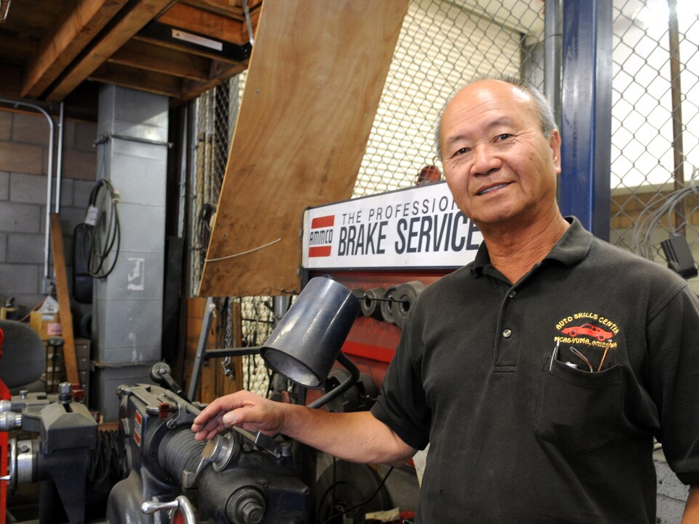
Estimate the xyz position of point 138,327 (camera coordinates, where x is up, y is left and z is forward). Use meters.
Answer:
(-0.53, 1.69, 4.37)

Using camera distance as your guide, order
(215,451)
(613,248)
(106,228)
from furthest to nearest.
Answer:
(106,228), (215,451), (613,248)

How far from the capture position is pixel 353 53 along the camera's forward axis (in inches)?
84.2

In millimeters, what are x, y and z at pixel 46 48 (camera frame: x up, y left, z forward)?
(1555, 2214, 3966)

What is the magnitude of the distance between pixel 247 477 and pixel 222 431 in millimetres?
126

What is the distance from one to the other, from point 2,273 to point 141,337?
4.23 ft

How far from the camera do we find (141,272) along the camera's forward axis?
14.4ft

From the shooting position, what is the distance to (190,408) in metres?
1.51

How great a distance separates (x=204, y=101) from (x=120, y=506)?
3990mm

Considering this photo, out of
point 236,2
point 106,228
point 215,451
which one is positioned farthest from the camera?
point 106,228

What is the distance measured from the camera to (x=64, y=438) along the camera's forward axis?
1.76m

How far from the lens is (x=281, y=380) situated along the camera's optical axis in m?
2.24

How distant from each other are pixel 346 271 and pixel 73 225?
3682 millimetres

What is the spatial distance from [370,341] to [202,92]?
3346mm

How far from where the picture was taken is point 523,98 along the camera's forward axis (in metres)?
1.06

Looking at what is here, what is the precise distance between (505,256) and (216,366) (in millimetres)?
3328

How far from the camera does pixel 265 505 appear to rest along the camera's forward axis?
3.77 ft

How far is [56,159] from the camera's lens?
4.74 metres

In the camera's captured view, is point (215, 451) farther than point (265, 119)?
No

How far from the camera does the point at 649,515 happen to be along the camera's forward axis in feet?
2.90

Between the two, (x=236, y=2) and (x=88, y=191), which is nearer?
(x=236, y=2)

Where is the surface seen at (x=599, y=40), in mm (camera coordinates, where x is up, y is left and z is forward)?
(533, -601, 1340)

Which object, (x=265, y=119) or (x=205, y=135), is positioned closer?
(x=265, y=119)
